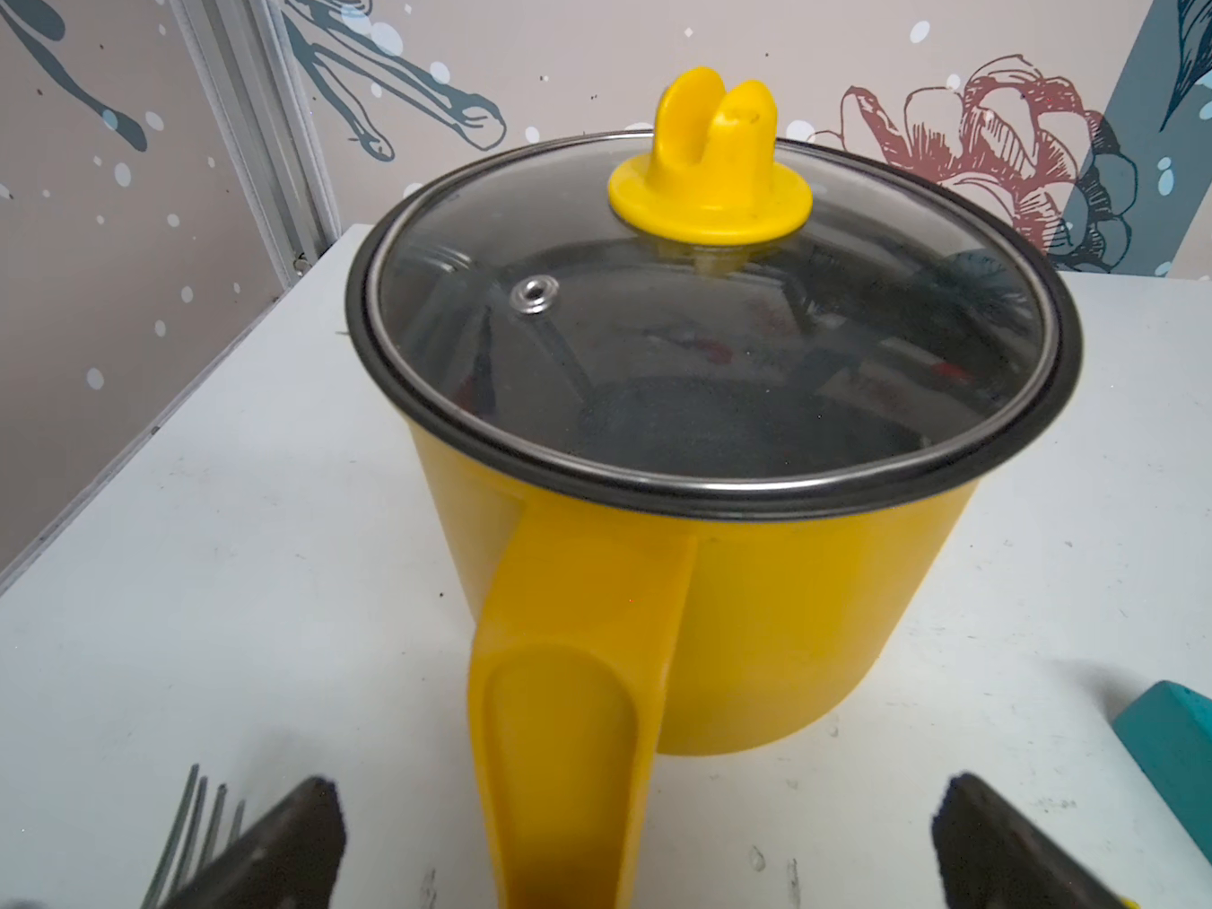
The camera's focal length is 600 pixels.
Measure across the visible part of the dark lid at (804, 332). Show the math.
True span ≈ 15.6 cm
Edge pixels: (347, 306), (1079, 348)
Span in pixels = √((1079 − 347)² + (348 − 306)²) = 733 px
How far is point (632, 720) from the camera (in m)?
0.084
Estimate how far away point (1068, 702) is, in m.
0.202
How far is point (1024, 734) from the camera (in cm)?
19.4
